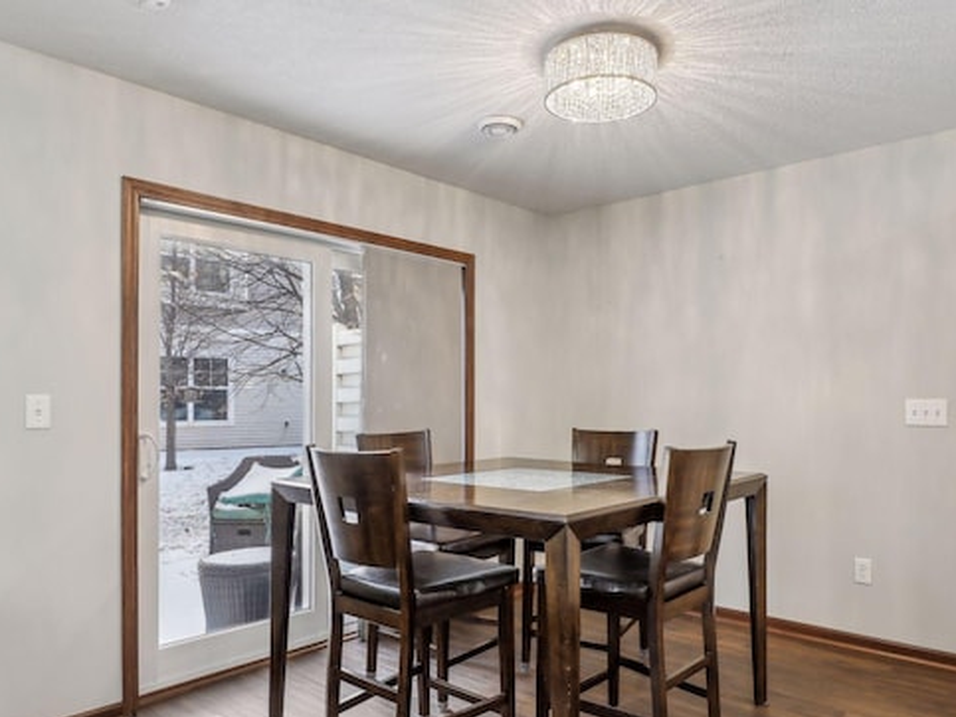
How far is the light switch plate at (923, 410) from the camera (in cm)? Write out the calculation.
Edges: (904, 412), (948, 412)
Physical size: about 19.7 cm
Apparent size = 948 - 904 = 44 px
Focal length: about 720 px
Distance = focal length * physical size / apparent size = 720 * 19.7 / 44 = 322.4 cm
